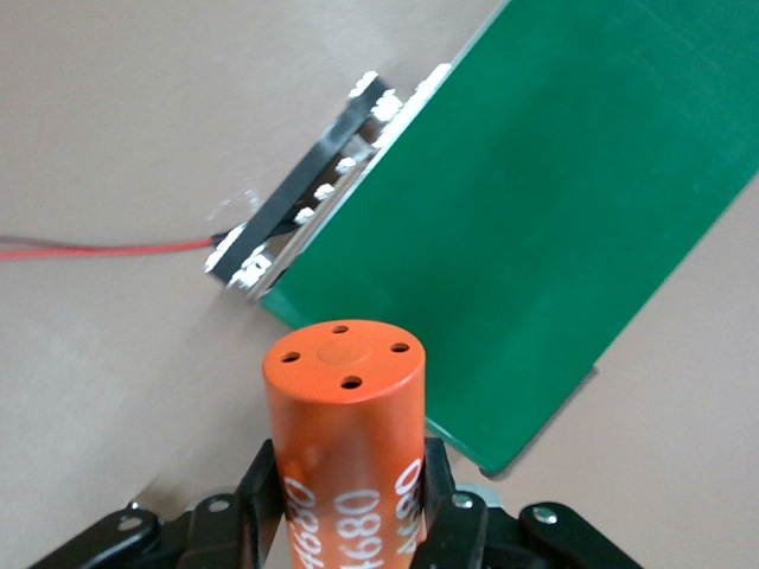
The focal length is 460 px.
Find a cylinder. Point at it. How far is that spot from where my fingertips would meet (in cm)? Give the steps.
Where the fingertips would meet: at (354, 463), depth ≈ 16.4 cm
Cylinder: at (344, 378), depth ≈ 11.7 cm
Ahead = object depth - fingertip depth = 11.7 - 16.4 = -4.7 cm
Right of the fingertips ≈ 0.0 cm
Down from the fingertips ≈ -4.0 cm
Distance = √(ahead² + right² + down²) = √((-4.7)² + 0.0² + (-4.0)²) = 6.2 cm
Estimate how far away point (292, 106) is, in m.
0.252
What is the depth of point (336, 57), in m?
0.251
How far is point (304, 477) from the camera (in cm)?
12.0
